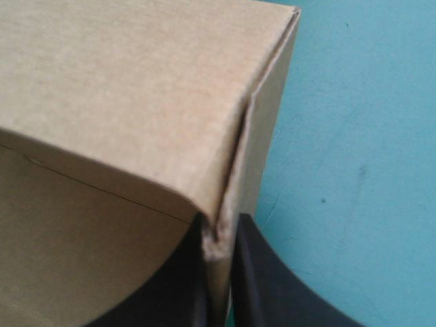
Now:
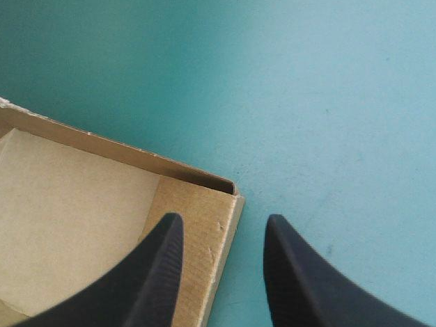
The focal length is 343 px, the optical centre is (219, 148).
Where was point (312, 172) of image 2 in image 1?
[329, 81]
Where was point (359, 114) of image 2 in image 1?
[384, 17]
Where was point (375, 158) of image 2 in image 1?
[408, 60]
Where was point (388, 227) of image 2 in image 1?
[434, 134]
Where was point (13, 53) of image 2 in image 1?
out of view
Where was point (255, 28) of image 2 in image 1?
out of view
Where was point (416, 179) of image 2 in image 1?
out of view
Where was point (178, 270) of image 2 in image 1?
on the gripper
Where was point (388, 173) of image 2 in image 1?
[426, 75]
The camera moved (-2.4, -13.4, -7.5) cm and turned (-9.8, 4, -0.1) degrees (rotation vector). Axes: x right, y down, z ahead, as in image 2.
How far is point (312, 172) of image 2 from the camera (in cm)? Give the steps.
In image 1: (329, 81)
Lens distortion: small
With the camera's turn undone = (329, 81) rotated by (9.8, -4, 0.1) degrees = (308, 20)
Shift in y = 20 - 172 = -152 px
Pixels from centre = 20 - 148 = -128 px
Depth = (focal length * move down - pixels from centre * move ahead) / shift = (343 * (-13.4) - (-128) * (-7.5)) / (-152) = (-4596.2 - 960) / (-152) = -5556.2 / (-152) = 36.6 cm
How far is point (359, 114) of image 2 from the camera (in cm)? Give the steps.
In image 1: (384, 17)
Lens distortion: small
With the camera's turn undone = (384, 17) rotated by (9.8, -4, 0.1) degrees = (368, -50)
Shift in y = -50 - 114 = -164 px
Pixels from centre = -50 - 148 = -198 px
Depth = (focal length * move down - pixels from centre * move ahead) / shift = (343 * (-13.4) - (-198) * (-7.5)) / (-164) = (-4596.2 - 1485) / (-164) = -6081.2 / (-164) = 37.1 cm
